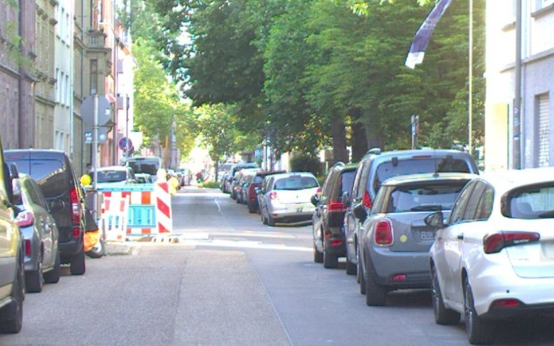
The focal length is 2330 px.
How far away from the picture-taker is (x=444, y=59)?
72820mm

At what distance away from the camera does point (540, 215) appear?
19.5m

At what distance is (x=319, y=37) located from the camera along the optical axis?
80.0 metres

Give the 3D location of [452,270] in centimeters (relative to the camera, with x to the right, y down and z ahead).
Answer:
(177, 97, 2342)

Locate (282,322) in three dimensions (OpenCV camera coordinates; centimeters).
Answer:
(6, 146, 2293)

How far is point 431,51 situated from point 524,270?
145 feet

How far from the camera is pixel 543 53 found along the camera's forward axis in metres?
41.4

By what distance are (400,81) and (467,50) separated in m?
2.52

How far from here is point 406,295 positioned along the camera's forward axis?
25.9m

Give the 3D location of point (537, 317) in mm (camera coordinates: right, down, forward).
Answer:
(2282, 1265, 20477)

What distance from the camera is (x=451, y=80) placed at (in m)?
72.1

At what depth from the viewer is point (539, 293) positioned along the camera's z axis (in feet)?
64.2

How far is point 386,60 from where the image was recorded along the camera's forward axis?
72.5 metres

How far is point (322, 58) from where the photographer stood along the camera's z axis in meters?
79.2
